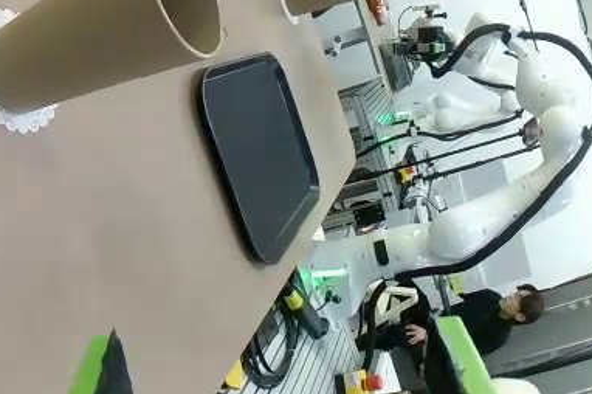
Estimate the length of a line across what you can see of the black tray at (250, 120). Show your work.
Actual span ≈ 26.3 cm
Edges: (230, 62), (291, 241)
Span in pixels = √((291 − 230)² + (241 − 62)²) = 189 px
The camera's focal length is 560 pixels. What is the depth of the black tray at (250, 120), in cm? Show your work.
Depth = focal length × actual span ÷ span in pixels = 560 × 26.3 ÷ 189 = 77.9 cm
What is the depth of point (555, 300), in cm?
423.1
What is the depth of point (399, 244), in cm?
119.4
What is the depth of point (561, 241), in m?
3.684
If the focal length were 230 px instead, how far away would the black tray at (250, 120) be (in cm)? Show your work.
Depth = focal length × actual span ÷ span in pixels = 230 × 26.3 ÷ 189 = 32.0 cm
